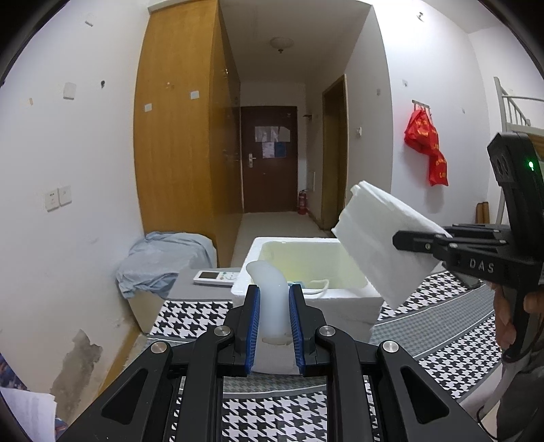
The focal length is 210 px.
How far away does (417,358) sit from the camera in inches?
10.12

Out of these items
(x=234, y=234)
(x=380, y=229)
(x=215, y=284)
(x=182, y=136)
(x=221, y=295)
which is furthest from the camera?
(x=234, y=234)

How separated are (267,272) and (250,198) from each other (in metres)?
3.868

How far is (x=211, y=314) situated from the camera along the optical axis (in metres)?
0.410

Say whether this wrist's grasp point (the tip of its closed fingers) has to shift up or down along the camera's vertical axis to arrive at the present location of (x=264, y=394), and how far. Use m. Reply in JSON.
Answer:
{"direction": "down", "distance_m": 0.194}

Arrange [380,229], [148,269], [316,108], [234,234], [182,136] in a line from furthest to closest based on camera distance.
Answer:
1. [316,108]
2. [234,234]
3. [182,136]
4. [148,269]
5. [380,229]

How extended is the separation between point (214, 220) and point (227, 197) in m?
0.686

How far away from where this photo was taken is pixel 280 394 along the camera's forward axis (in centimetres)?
24.0

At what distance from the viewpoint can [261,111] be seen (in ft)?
10.963

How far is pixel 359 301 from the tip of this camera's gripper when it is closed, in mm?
127

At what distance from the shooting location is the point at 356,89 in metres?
1.530

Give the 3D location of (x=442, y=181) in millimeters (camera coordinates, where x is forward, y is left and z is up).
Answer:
(1223, -1344, 440)

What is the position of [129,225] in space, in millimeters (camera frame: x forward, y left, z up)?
(1197, 997, 77)

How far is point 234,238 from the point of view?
8.334 feet

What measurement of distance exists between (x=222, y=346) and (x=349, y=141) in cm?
224.2

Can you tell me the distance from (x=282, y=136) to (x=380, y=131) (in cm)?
253.5

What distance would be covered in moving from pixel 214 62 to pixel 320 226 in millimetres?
2605

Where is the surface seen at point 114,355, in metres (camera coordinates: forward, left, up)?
(0.819, 0.943, -0.704)

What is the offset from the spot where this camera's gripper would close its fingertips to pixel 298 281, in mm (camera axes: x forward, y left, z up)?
(251, -47, -49)

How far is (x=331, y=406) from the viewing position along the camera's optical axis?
1.75 inches

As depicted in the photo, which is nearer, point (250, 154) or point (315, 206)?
point (315, 206)

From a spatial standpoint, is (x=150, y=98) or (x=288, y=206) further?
(x=288, y=206)

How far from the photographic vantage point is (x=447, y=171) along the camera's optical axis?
4.169 feet

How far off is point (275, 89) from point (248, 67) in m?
0.833

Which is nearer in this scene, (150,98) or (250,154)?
(150,98)

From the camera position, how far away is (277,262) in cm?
37.5

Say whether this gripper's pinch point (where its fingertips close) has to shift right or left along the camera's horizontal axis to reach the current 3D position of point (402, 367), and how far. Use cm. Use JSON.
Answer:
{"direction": "right", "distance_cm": 4.4}
